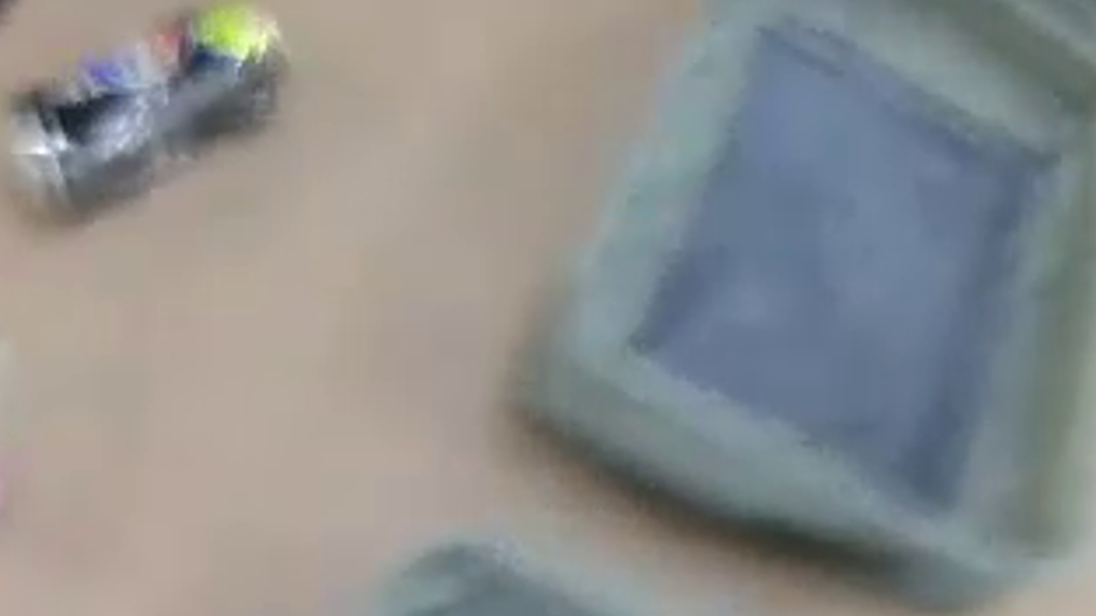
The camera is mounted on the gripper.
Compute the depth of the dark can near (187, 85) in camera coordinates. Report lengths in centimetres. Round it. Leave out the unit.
49
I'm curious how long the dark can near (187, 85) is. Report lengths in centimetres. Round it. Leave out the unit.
12
